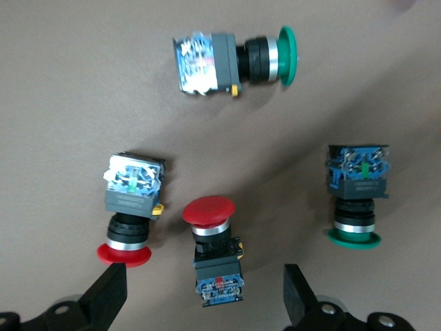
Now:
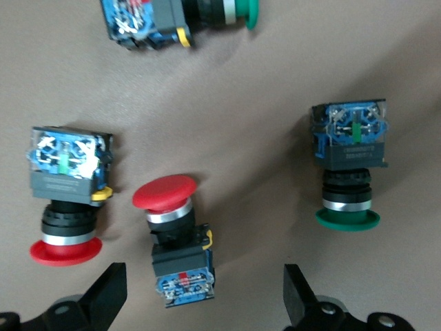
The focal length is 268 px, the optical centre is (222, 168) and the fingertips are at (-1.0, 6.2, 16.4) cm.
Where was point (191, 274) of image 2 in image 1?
[226, 279]
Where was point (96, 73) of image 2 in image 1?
[158, 109]
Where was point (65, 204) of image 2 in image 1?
[128, 216]
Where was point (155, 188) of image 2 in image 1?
[201, 207]
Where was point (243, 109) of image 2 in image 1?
[273, 145]
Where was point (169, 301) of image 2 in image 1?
[205, 301]
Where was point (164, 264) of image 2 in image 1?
[205, 270]
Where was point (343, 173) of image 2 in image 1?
[353, 202]
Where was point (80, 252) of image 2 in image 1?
[136, 256]
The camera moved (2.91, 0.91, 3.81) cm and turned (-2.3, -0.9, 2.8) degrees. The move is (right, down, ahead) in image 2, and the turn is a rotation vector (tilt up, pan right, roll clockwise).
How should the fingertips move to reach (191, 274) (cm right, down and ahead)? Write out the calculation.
Same point in image 1: (226, 279)
Lens distortion: small
Corrected for the turn = (226, 279) rotated by (2.3, 0.9, -2.8) degrees = (235, 266)
Shift in x = 235 - 191 = 44 px
Pixels from centre = 235 - 222 = 13 px
Depth = (focal length · move right - pixels from centre · move ahead) / shift = (268 · 2.91 - 13 · 3.81) / 44 = (779.88 - 49.53) / 44 = 730.35 / 44 = 16.6 cm
Right of the camera = (x - centre x) · depth / focal length = (191 - 222) · 16.6 / 268 = -1.9 cm
Down from the camera = (y - centre y) · depth / focal length = (274 - 168) · 16.6 / 268 = 6.6 cm
Offset = (right, down, depth) - fingertips = (-1.9, 6.6, 16.6) - (-1.0, 6.2, 16.4) = (-0.9, 0.4, 0.2) cm
If I closed now, would that point be between the fingertips? yes
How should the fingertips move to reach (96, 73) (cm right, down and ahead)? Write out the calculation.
Same point in image 1: (158, 109)
Lens distortion: small
Corrected for the turn = (158, 109) rotated by (2.3, 0.9, -2.8) degrees = (159, 101)
Shift in x = 159 - 96 = 63 px
Pixels from centre = 159 - 222 = -63 px
Depth = (focal length · move right - pixels from centre · move ahead) / shift = (268 · 2.91 - (-63) · 3.81) / 63 = (779.88 - (-240.03)) / 63 = 1019.91 / 63 = 16.2 cm
Right of the camera = (x - centre x) · depth / focal length = (96 - 222) · 16.2 / 268 = -7.6 cm
Down from the camera = (y - centre y) · depth / focal length = (73 - 168) · 16.2 / 268 = -5.7 cm
Offset = (right, down, depth) - fingertips = (-7.6, -5.7, 16.2) - (-1.0, 6.2, 16.4) = (-6.6, -11.9, -0.2) cm
If I closed now, would that point be between the fingertips? no
